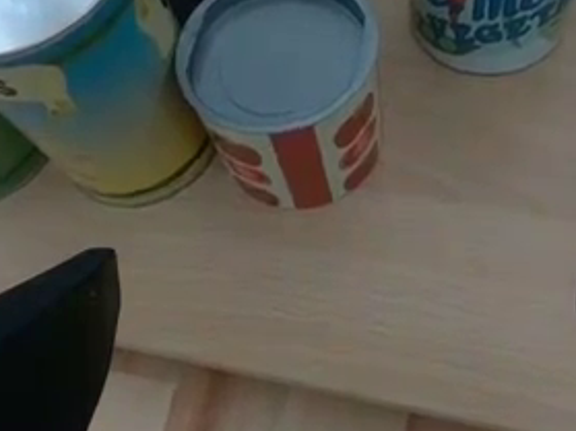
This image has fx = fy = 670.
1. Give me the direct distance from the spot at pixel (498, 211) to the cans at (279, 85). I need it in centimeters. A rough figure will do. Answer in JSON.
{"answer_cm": 9}
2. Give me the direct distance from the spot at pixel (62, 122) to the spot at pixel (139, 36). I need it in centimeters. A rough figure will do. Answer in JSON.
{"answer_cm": 4}
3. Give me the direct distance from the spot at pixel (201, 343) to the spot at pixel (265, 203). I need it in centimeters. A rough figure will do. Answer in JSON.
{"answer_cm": 6}
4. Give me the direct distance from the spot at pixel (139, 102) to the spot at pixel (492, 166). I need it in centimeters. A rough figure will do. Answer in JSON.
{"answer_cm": 13}
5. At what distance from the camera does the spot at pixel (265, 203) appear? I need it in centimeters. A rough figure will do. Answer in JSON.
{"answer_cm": 25}
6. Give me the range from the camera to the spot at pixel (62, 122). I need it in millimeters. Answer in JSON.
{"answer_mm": 201}
